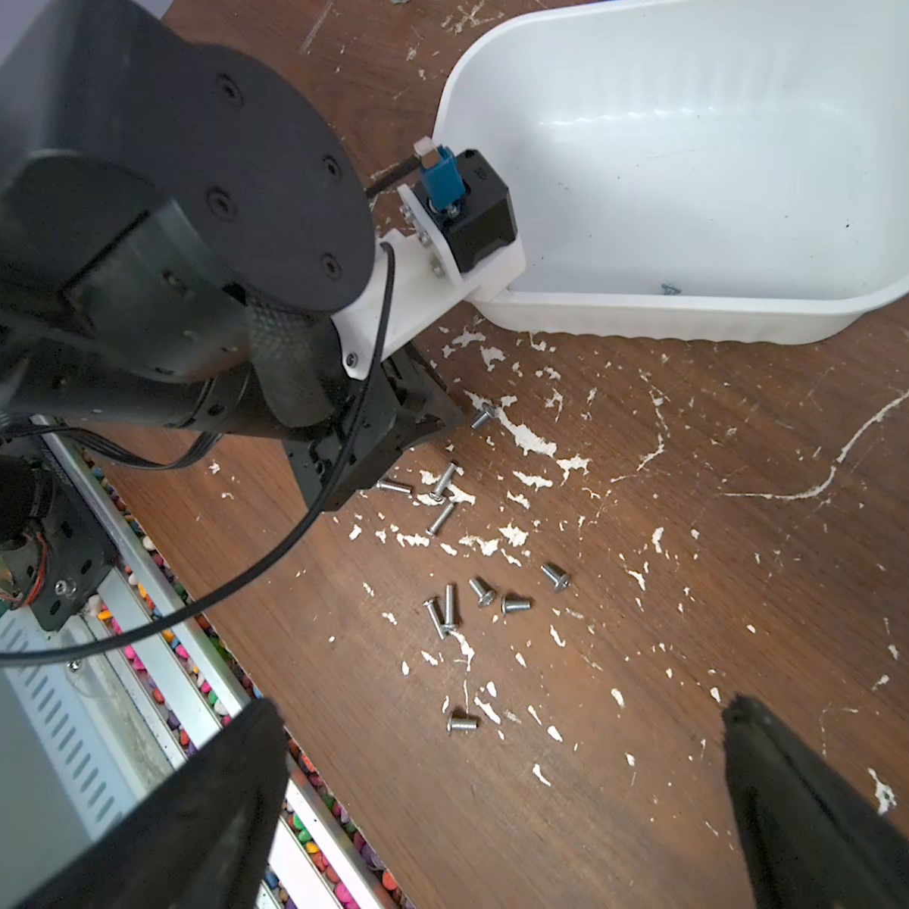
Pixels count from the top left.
Where in the image do you see the storage box, and how far from the camera (in m)?
(712, 157), 0.303 meters
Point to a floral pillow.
I can't find the floral pillow in this picture.
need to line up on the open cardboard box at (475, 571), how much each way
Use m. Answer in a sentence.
I don't see the open cardboard box anywhere in the frame.
